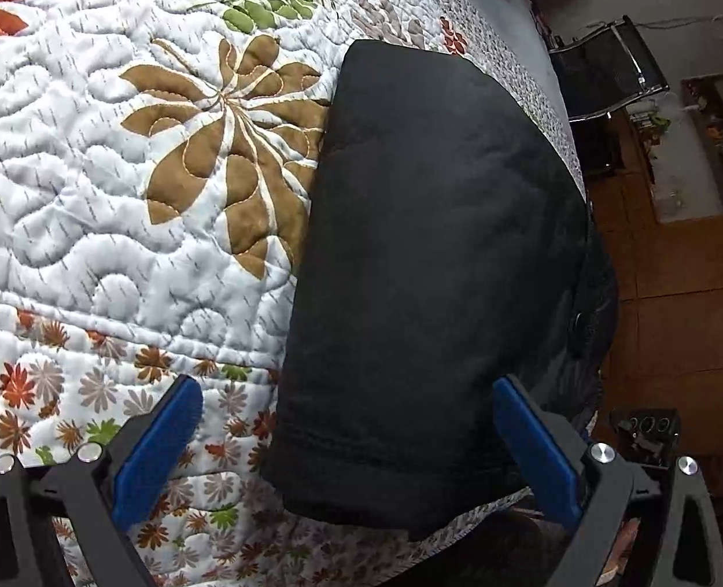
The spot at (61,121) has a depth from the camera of 8 centimetres.
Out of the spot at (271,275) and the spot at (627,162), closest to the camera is the spot at (271,275).
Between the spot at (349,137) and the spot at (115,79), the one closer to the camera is the spot at (115,79).
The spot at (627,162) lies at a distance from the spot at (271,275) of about 207 centimetres.
